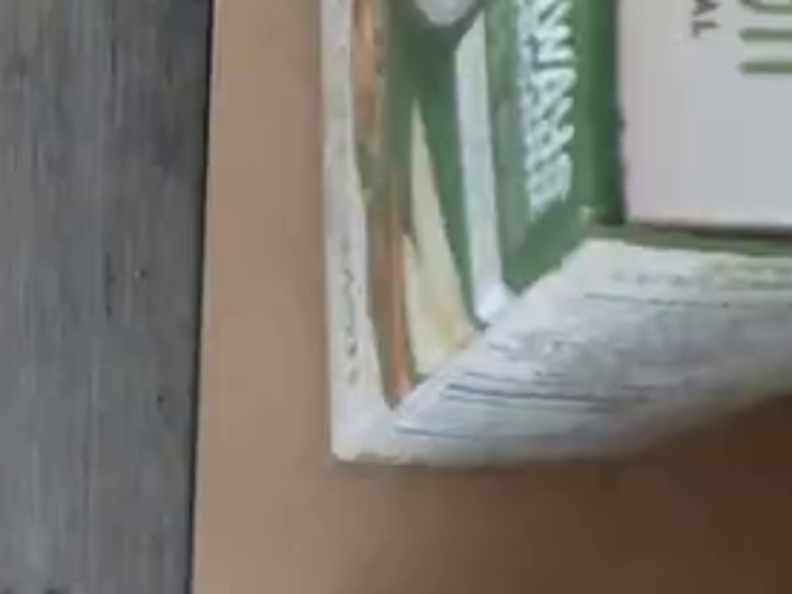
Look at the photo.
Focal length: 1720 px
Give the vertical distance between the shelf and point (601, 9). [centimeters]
20.1 centimeters
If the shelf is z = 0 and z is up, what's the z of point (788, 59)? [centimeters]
20.1 centimeters
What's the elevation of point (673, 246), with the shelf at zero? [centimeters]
19.8 centimeters
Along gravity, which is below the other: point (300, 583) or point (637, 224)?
Point (300, 583)
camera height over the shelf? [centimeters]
37.4 centimeters
